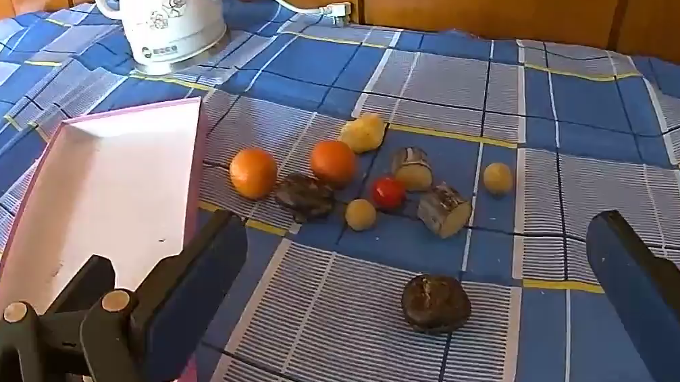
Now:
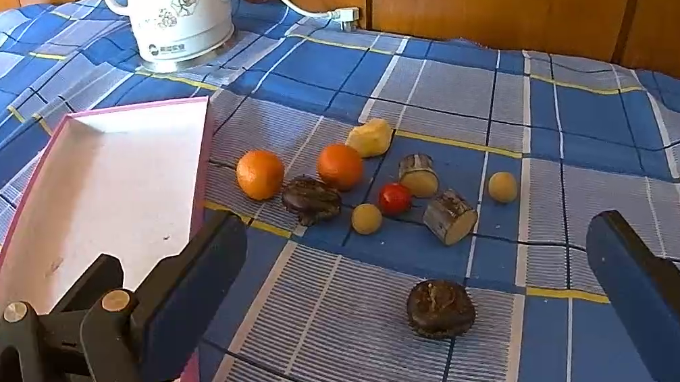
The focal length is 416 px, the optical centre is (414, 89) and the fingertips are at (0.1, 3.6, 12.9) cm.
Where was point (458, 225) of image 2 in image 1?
[453, 218]
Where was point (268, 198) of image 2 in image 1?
[261, 196]
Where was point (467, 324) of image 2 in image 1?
[463, 319]
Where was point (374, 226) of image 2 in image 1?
[368, 222]
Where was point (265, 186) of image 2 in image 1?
[258, 185]
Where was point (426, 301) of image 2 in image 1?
[420, 297]
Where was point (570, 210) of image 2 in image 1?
[567, 201]
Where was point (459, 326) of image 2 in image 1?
[455, 321]
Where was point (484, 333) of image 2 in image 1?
[480, 328]
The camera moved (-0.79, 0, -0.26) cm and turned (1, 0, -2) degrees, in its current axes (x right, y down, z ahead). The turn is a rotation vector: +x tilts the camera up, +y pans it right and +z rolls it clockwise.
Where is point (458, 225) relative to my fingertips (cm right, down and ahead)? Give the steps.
In image 1: (453, 218)
Lens distortion: small
Corrected for the turn = (453, 218) rotated by (-1, 0, 2) degrees = (449, 227)
Disparity in x = 449 - 458 = -9 px, too small to triangulate
Depth by eye: about 29.9 cm
Right of the camera: about 3.3 cm
Down from the camera: about 10.2 cm
Offset = (right, down, depth) - fingertips = (3.3, 10.2, 29.9) - (0.1, 3.6, 12.9) = (3.2, 6.6, 17.0) cm
Between the fingers? no
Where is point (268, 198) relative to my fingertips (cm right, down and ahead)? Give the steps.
In image 1: (261, 196)
Lens distortion: too large to triangulate
Depth by eye: about 32.3 cm
Right of the camera: about -12.2 cm
Down from the camera: about 9.0 cm
Offset = (right, down, depth) - fingertips = (-12.2, 9.0, 32.3) - (0.1, 3.6, 12.9) = (-12.3, 5.4, 19.4) cm
Between the fingers? no
